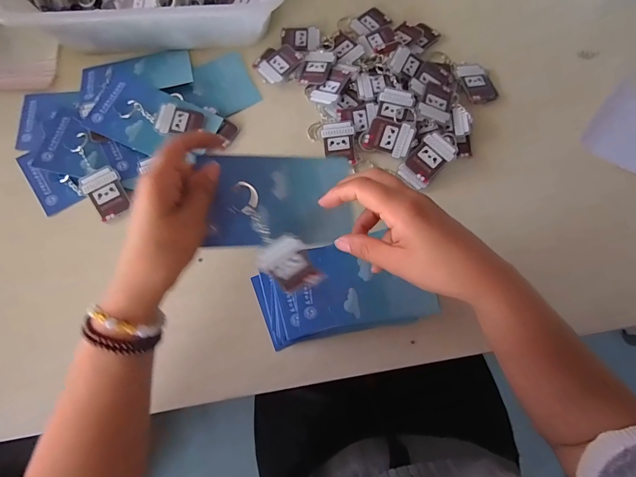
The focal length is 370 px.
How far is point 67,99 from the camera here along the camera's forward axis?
1.447 ft

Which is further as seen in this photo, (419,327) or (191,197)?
(419,327)

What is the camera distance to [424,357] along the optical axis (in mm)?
359

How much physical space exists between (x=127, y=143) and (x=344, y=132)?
0.246m

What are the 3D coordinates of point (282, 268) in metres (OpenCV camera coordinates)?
(-0.030, 0.025, 0.310)

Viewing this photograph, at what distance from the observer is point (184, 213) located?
0.877ft

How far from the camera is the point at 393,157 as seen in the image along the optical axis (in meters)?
0.421

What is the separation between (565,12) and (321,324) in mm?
668

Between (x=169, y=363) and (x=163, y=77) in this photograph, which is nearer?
(x=169, y=363)

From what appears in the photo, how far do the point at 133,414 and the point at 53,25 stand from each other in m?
0.452

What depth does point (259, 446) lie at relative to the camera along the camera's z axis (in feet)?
1.855

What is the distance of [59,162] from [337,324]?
0.346m

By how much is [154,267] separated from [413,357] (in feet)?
0.829

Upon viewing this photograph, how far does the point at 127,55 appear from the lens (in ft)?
1.526

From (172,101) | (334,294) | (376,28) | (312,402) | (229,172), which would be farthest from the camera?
(312,402)

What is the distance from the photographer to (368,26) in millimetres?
489

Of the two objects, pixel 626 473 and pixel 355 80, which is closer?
pixel 626 473

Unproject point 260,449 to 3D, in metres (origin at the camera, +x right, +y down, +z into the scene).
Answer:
(-0.088, 0.323, 0.561)

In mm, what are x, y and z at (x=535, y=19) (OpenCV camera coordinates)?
(388, -390, 654)

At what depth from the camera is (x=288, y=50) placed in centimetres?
46.0

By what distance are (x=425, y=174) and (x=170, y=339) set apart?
0.336 meters

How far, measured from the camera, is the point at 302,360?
37.1 cm

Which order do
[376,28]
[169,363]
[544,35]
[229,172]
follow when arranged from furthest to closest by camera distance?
[544,35]
[376,28]
[169,363]
[229,172]
